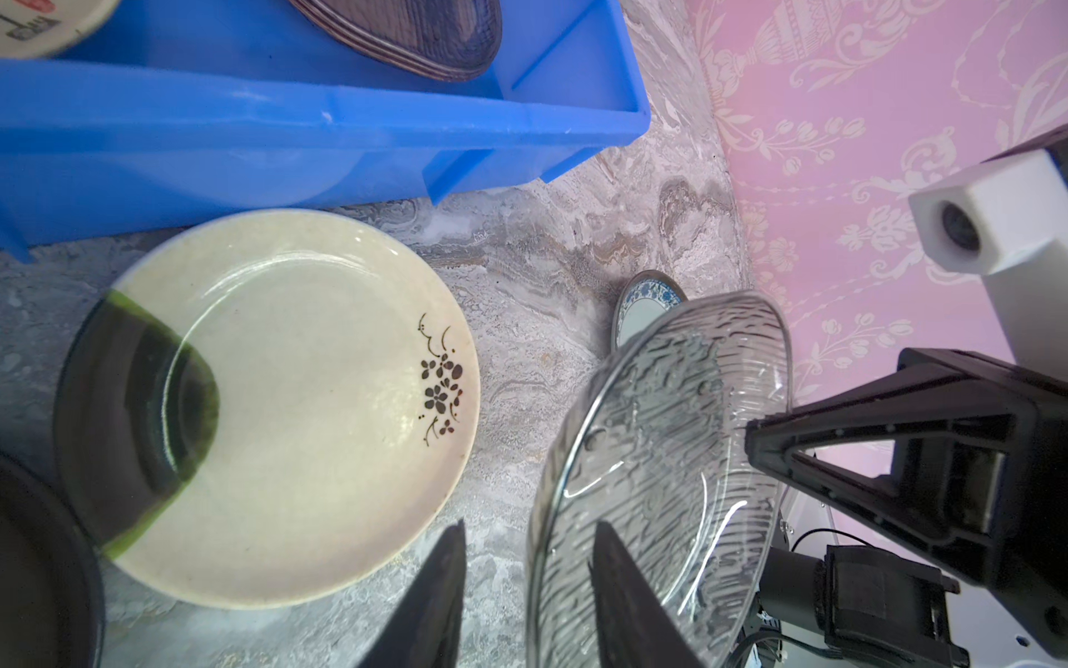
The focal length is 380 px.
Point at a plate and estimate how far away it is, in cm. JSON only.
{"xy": [268, 395], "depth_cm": 16.0}
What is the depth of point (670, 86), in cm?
47.3
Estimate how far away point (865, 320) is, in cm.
54.2
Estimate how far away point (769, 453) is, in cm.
16.3
